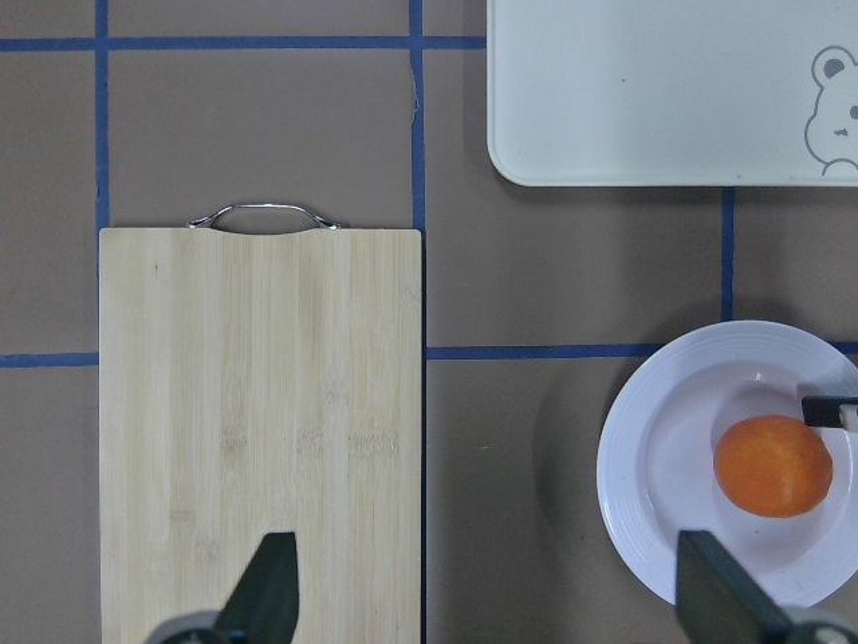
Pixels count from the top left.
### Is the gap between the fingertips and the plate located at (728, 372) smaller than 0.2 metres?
No.

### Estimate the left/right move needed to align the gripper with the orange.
Right 0.219 metres.

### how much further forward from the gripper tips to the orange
0.255 metres.

